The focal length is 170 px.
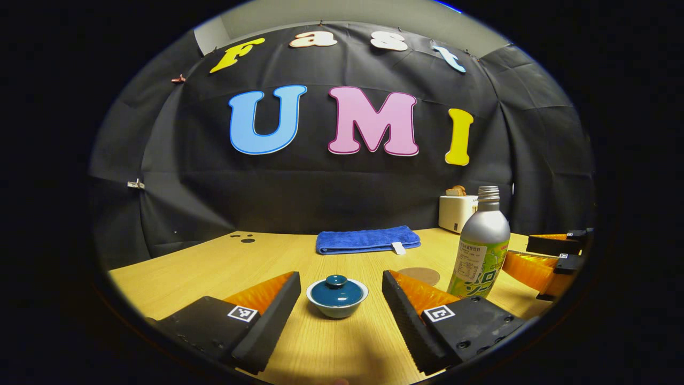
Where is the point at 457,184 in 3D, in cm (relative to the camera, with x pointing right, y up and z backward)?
(56.1, 7.3, -68.0)

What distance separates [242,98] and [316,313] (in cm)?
81.3

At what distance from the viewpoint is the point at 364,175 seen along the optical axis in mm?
649

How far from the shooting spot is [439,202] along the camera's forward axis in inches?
27.80

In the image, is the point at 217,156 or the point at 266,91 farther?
the point at 217,156

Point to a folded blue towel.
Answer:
(367, 239)

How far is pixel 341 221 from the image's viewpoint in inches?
27.15

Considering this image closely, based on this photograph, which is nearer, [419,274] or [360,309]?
[360,309]

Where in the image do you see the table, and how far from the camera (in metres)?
[203,267], 0.281 metres

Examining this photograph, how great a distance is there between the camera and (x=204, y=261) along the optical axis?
0.313 metres

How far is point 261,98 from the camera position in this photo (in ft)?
1.700

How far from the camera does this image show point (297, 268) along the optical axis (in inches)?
14.66

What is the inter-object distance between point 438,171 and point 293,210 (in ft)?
2.134

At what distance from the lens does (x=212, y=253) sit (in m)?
0.386

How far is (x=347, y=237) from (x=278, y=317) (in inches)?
20.23

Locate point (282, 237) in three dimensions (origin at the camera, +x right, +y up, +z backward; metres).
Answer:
(-0.238, -0.184, -0.656)

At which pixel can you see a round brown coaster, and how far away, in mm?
[420, 275], 290 mm

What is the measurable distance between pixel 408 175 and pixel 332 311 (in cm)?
63.2

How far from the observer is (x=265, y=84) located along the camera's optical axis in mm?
506

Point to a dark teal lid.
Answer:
(337, 291)

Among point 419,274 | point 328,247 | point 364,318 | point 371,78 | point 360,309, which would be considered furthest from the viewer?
point 371,78
